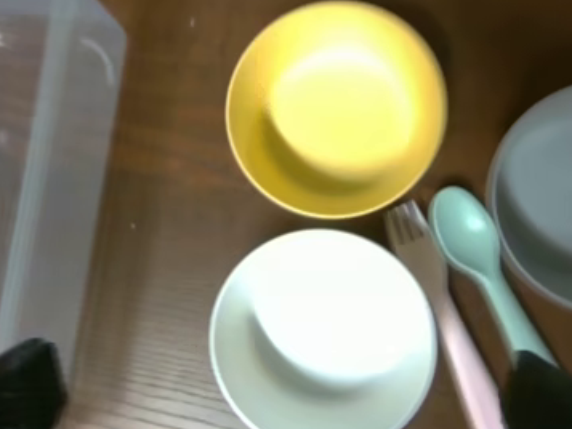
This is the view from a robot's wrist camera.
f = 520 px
Q1. Roughly how far is the spot at pixel (507,15) from the spot at pixel (10,301) in the actual scene in millimeters? A rough figure will do. Spell it out.
A1. Three hundred twenty-three millimetres.

Q2. Roughly how far is the spot at pixel (452,330) from the spot at pixel (478,18) in the actual scene in millimeters? A rough figure will do. Spell it out.
A2. One hundred ninety-one millimetres.

Q3. Roughly how far is the spot at pixel (358,5) from the spot at pixel (164,130) in the actual scene in millimeters? A rough figure will do. Spell it out.
A3. One hundred forty-six millimetres.

Q4. Which has the larger depth value, the spot at pixel (358,5) or the spot at pixel (310,333)?
A4. The spot at pixel (310,333).

Q5. How far off is the spot at pixel (452,330) from whoever took this picture in millimeters? A rough figure will do. Spell it out.
A5. Three hundred eleven millimetres.

